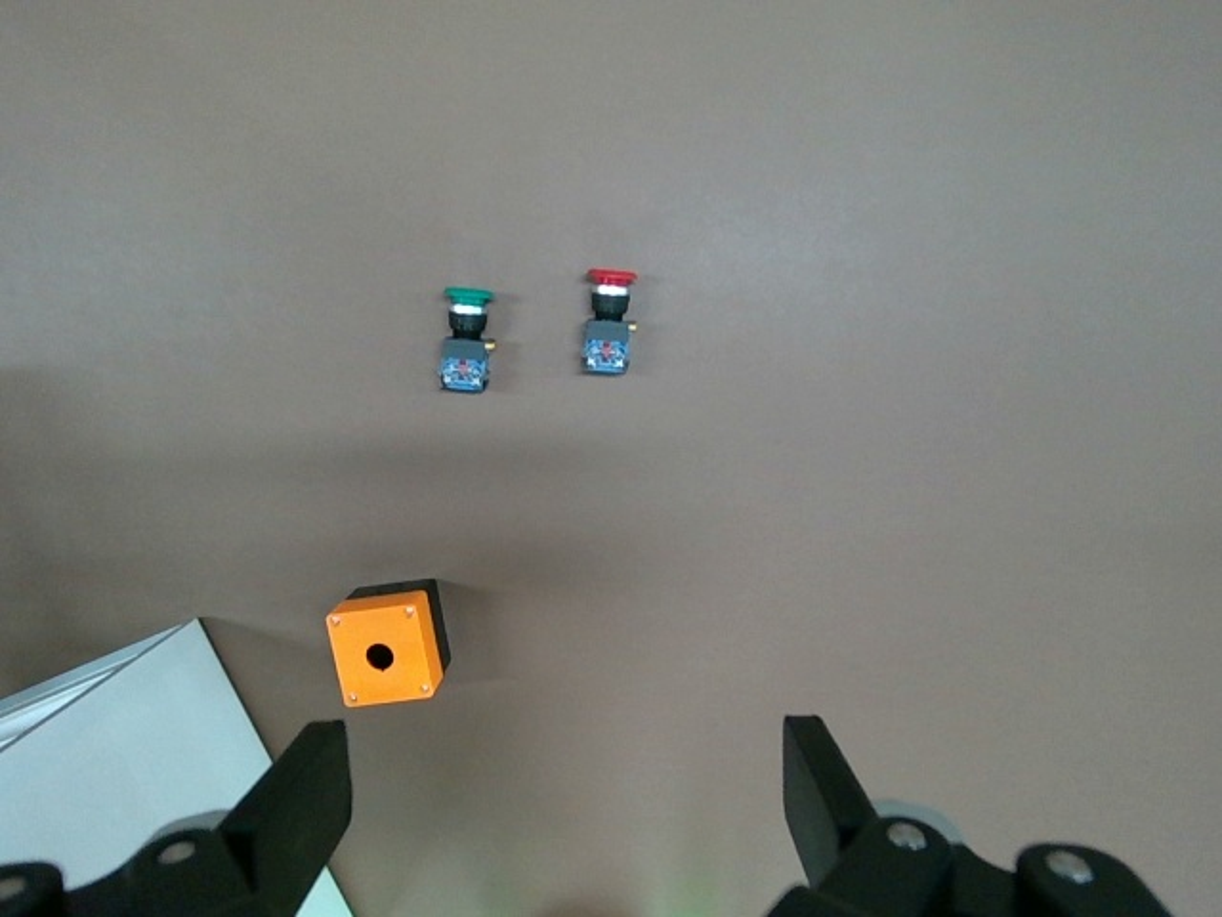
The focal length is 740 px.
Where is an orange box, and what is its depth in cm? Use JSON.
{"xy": [388, 629], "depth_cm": 56.9}
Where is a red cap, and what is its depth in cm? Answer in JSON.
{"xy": [604, 276], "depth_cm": 55.9}
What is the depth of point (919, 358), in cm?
58.8
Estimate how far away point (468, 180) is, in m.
0.569
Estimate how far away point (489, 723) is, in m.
0.650
